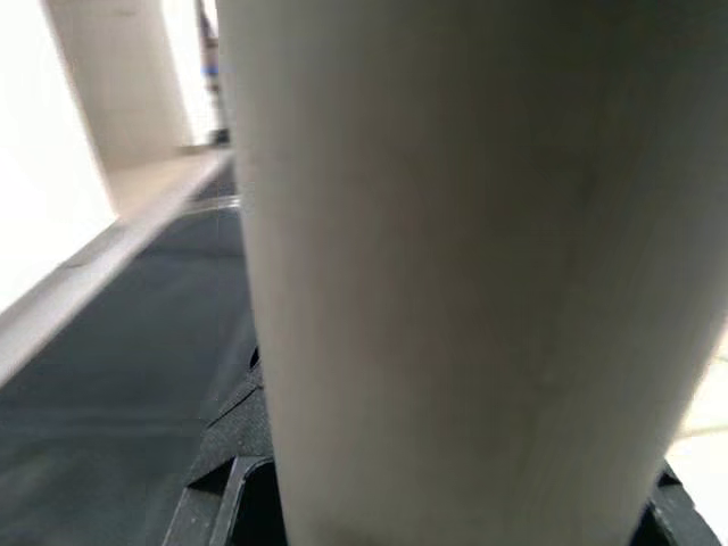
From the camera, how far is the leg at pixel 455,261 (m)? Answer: 0.043 meters from the camera.
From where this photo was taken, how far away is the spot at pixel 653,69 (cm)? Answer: 3.5 centimeters from the camera.
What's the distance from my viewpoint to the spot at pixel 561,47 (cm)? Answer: 3.5 centimeters, roughly.
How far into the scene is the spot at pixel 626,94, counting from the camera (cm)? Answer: Looks like 3.6 centimeters.
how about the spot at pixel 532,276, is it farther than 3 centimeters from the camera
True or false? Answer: true
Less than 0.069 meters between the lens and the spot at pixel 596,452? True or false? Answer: true
